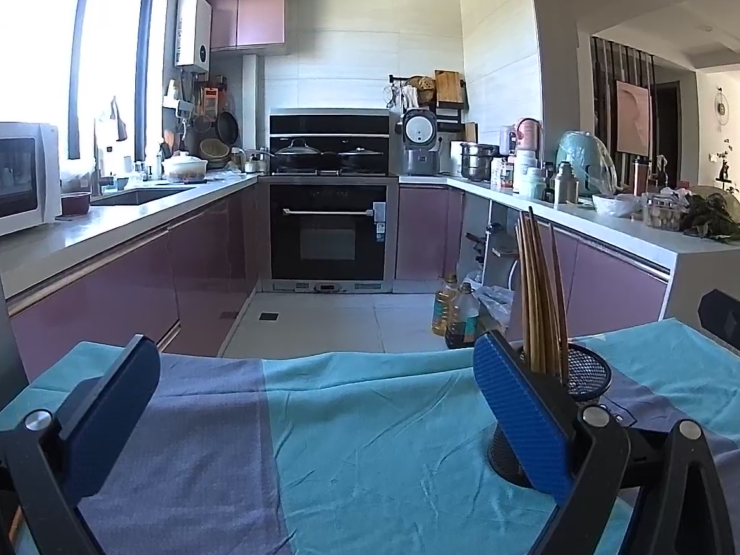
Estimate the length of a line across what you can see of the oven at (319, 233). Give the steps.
Real span ≈ 81.8 cm
Endpoints: (270, 233), (395, 234)
Span in the image = sqrt((395 - 270)^2 + (234 - 233)^2) = 125 px
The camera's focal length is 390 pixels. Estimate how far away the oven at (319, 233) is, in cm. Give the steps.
Distance from the camera = focal length * real span / span in the image = 390 * 81.8 / 125 = 255.2 cm
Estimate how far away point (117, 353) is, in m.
0.439
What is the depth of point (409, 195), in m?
2.468
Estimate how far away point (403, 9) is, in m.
2.756
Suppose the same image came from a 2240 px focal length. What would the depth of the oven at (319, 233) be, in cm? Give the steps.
Distance from the camera = focal length * real span / span in the image = 2240 * 81.8 / 125 = 1465.9 cm
